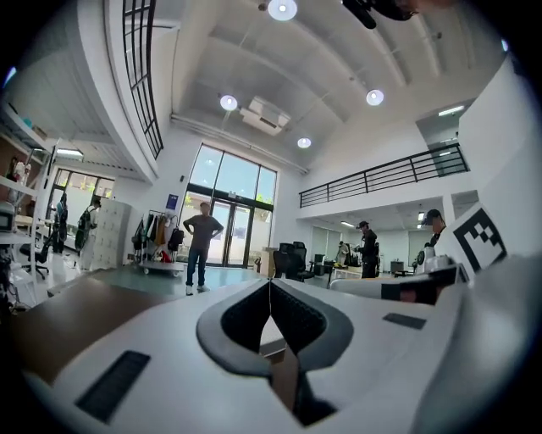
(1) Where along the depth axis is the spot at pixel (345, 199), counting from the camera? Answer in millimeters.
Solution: Its depth is about 4205 mm.
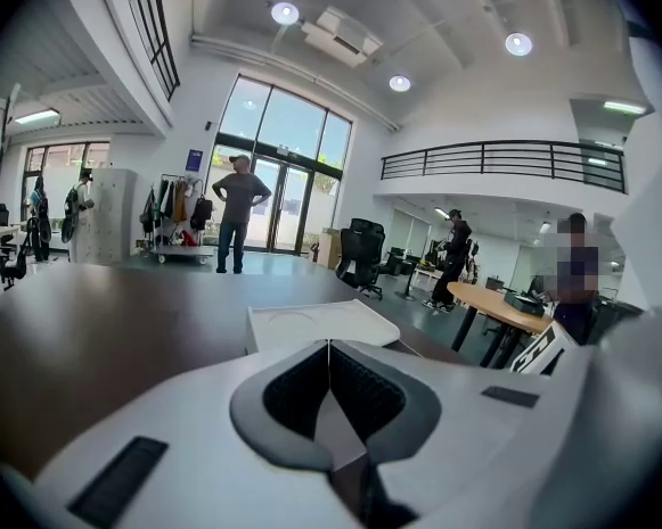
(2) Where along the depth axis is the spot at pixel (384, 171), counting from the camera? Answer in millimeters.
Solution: Its depth is about 5232 mm.
